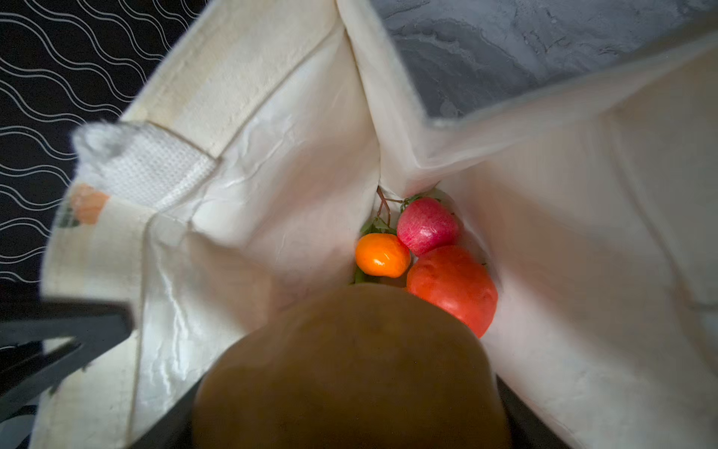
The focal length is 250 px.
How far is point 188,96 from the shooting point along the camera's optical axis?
0.298ft

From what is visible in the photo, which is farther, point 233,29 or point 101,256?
point 101,256

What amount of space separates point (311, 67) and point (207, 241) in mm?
107

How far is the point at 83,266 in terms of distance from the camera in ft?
0.372

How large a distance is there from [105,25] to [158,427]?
579 mm

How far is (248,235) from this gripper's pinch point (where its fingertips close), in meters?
0.103

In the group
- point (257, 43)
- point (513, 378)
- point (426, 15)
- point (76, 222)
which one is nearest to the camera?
point (257, 43)

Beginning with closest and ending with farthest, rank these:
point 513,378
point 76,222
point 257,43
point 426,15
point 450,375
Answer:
1. point 450,375
2. point 257,43
3. point 76,222
4. point 513,378
5. point 426,15

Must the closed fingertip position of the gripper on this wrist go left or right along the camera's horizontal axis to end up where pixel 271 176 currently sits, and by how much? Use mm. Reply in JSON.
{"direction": "left", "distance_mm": 40}

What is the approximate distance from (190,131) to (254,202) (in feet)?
0.167

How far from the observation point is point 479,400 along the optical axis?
6.5 cm

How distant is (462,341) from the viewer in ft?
0.254

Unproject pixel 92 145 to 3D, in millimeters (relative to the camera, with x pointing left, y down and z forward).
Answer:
(98, -27, 97)

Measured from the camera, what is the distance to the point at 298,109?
0.116 meters

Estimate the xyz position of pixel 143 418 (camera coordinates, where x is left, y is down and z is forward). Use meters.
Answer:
(0.099, 0.091, 0.122)

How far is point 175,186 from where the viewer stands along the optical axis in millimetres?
110

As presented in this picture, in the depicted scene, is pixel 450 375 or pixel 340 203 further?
pixel 340 203

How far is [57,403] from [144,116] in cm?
12.1

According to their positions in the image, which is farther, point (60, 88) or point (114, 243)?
point (60, 88)

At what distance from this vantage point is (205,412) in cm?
6.4

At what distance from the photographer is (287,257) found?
0.215m

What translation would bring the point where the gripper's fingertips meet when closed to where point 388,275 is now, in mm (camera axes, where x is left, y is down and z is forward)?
(-48, 10, 189)

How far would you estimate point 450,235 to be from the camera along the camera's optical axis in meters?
0.245

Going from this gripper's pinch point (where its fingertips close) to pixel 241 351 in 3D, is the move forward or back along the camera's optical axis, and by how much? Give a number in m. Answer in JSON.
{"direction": "back", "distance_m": 0.019}

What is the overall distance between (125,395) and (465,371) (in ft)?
0.499

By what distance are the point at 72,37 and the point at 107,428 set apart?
1.685ft

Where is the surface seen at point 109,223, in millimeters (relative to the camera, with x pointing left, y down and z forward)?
(110, 2, 116)
